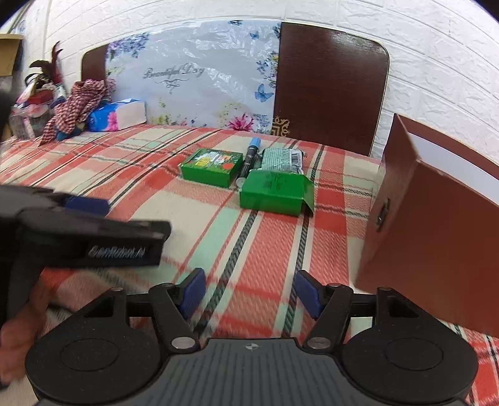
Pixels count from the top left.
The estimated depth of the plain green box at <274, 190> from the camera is 0.22 meters.
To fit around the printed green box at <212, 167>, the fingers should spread 0.07 meters.
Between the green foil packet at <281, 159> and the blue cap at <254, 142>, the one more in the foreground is the green foil packet.
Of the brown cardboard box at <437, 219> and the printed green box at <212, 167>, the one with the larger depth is the printed green box.
